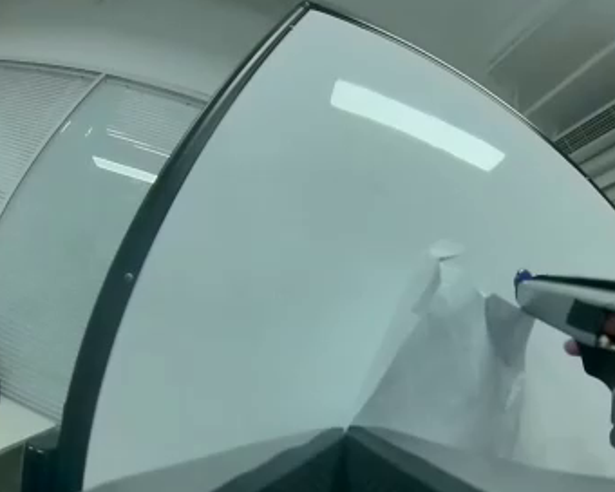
Operator: depth from camera for pixel (178,205)
(in centimetres) Leave out the unit.
Robot: 18.0
Operator: Is pixel (283,201) nearer than 8.8 centimetres to the camera or not?
Robot: no
Operator: Pixel (375,321) or pixel (308,201), farther from camera?
Robot: pixel (308,201)
Operator: Pixel (259,149): more than 50 centimetres from the lens or not?
Robot: no
Operator: depth from camera for pixel (207,138)
(in centimetres) Leave out the unit.
Robot: 20.7
Operator: How far away from the viewer does pixel (355,140) sit? (in centimetres) Leave out the unit.
Robot: 24.4
Operator: How far is pixel (259,149) away from pixel (375,321)? (in centimetres) Leave out the unit.
Robot: 15.6
